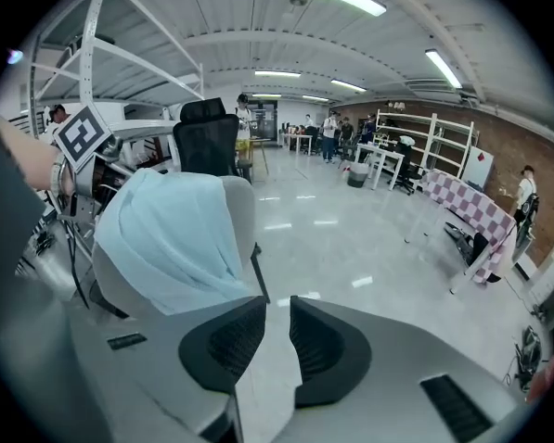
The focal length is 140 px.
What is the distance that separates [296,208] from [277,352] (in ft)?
4.926

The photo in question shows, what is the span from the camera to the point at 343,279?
919mm

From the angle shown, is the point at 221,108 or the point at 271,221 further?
the point at 271,221

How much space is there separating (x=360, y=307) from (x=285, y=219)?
1.106 metres

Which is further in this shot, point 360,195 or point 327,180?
point 327,180

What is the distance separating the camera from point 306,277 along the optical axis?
951 millimetres

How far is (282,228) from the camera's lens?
142.5 centimetres

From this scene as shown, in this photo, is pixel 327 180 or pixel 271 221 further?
pixel 327 180

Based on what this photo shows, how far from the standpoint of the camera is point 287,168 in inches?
132.99

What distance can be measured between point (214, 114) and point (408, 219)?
8.425 ft

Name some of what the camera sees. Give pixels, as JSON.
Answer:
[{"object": "clothing", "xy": [168, 232]}]

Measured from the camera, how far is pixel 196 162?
97.5cm

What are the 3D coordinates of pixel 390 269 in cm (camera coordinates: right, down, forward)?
(95.4, 39.8, 95.0)

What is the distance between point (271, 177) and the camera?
2.748 m

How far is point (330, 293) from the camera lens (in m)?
0.841

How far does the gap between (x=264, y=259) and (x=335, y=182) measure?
2.271 m

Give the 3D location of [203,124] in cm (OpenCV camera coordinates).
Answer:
(-54.7, -72.7, 86.3)

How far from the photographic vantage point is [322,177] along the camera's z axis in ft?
9.273
